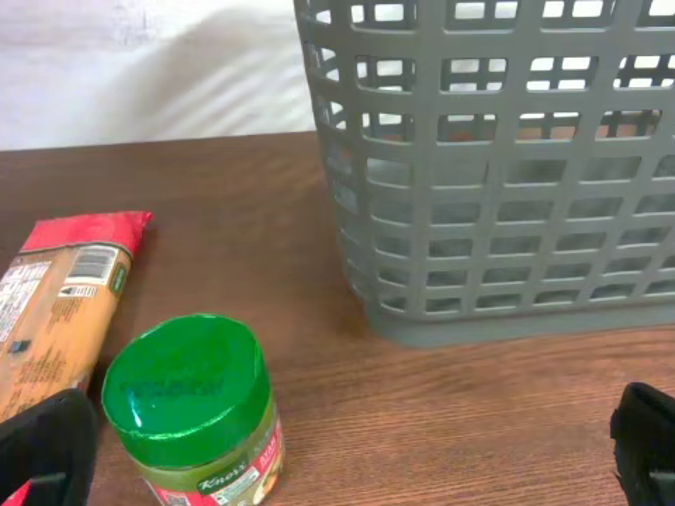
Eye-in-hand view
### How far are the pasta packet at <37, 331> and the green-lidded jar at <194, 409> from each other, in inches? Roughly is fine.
approx. 7 inches

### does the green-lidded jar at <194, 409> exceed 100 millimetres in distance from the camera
yes

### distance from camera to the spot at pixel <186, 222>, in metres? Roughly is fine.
approx. 0.45 metres

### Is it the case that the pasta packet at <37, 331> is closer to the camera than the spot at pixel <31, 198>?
yes

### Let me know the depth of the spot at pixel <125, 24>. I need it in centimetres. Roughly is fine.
approx. 53 centimetres

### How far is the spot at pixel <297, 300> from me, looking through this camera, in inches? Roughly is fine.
approx. 14 inches

